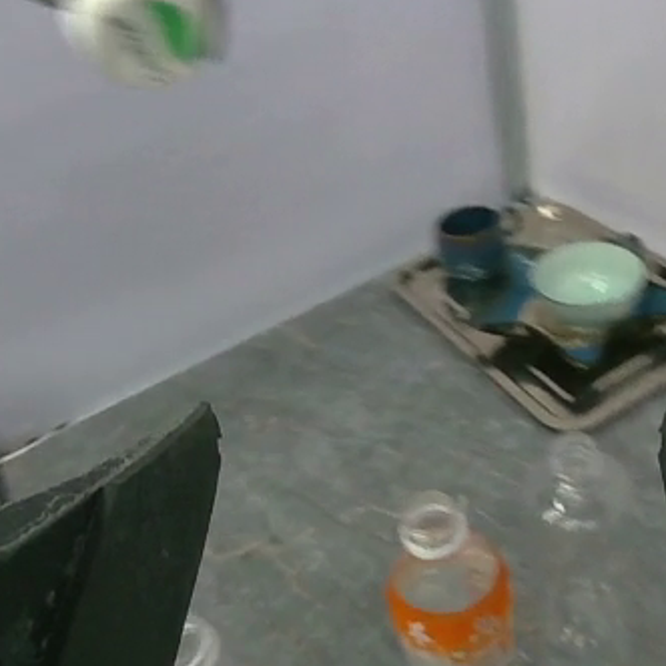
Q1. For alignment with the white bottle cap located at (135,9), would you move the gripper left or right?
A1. Left

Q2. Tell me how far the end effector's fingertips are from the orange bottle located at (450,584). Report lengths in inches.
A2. 9.8in

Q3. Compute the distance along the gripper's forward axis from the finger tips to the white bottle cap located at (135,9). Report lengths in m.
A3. 0.103m

